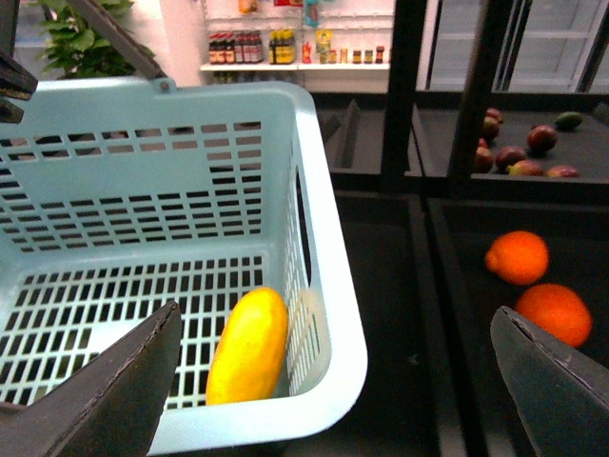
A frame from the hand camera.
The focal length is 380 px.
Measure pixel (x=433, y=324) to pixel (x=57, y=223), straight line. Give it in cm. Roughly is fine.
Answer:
approx. 46 cm
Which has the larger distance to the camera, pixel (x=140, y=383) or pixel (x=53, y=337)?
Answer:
pixel (x=53, y=337)
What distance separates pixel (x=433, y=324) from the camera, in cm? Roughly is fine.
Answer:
approx. 49 cm
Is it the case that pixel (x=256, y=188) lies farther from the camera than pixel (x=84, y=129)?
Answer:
yes
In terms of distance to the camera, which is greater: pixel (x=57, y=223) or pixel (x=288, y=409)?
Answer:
pixel (x=57, y=223)
